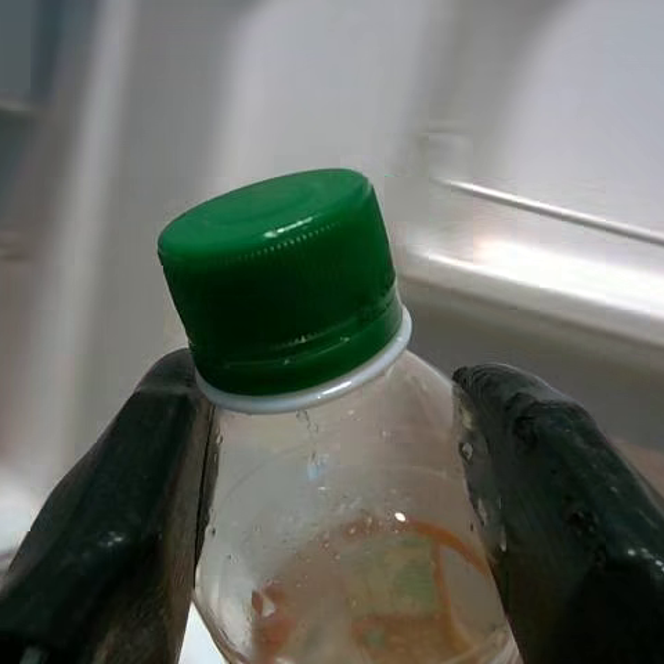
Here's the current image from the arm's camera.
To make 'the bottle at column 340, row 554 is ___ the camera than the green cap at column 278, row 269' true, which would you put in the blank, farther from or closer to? farther from
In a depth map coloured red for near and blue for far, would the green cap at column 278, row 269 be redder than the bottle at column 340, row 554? yes
